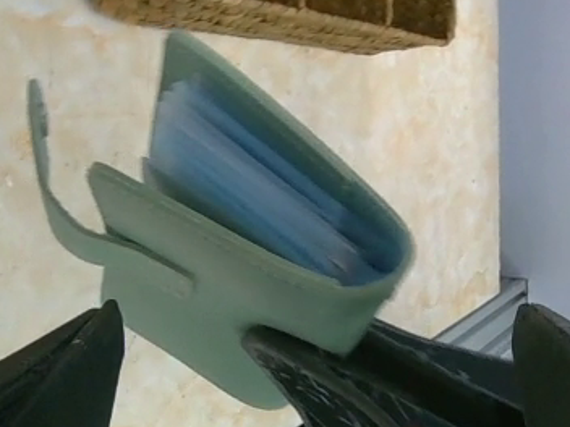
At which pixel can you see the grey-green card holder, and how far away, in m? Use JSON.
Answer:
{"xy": [266, 238], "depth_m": 0.172}

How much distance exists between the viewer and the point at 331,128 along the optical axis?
0.479 m

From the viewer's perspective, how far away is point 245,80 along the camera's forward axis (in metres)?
0.170

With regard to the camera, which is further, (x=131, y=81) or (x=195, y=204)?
(x=131, y=81)

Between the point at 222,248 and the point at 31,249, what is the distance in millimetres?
161

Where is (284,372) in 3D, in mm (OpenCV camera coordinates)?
(0, 45, 198)

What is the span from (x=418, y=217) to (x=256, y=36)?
0.252 meters

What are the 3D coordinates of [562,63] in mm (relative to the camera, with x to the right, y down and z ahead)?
(280, -151, 694)

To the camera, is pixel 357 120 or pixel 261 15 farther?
pixel 357 120

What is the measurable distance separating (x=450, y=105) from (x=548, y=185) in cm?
18.3

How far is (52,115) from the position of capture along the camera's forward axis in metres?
0.315

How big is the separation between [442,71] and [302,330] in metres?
0.460

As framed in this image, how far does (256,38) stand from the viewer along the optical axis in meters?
0.408

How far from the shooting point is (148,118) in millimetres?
356

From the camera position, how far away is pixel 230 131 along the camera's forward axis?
0.556ft

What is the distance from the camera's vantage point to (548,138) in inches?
28.19

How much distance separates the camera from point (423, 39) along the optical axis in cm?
44.0

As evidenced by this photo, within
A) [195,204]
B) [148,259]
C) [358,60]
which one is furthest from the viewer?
[358,60]
